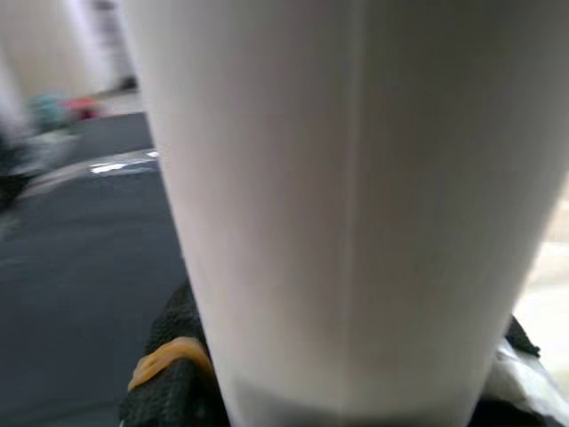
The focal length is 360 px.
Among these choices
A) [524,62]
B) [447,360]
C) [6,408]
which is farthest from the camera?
[6,408]

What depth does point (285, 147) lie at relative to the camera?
0.042 metres

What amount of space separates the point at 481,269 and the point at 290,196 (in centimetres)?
2.9

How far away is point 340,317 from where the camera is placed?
0.171ft

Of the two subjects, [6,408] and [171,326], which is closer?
[171,326]

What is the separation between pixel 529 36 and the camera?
0.036 metres

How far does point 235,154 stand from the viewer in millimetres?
44

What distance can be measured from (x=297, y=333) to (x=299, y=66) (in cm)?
3.8

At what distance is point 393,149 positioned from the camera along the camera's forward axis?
0.132 feet

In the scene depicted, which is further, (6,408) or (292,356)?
(6,408)

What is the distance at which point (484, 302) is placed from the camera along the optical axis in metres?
0.053

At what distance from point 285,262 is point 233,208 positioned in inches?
0.40

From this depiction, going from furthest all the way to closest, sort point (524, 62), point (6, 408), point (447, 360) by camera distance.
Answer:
point (6, 408), point (447, 360), point (524, 62)

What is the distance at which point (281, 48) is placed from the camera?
3.7 cm

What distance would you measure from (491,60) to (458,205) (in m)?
0.016

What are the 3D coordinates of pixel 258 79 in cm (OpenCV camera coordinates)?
(-0.3, -1.4, 3.9)

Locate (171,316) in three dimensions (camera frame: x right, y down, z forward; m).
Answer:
(-0.021, 0.019, 0.065)

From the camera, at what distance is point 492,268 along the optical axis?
0.165ft

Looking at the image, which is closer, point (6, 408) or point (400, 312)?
point (400, 312)

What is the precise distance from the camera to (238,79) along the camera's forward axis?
0.040 metres

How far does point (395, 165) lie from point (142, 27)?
3.5 cm

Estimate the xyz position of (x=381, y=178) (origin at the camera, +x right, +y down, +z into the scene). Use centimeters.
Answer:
(1.1, -0.4, 4.2)

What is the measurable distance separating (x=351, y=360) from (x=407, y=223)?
25mm
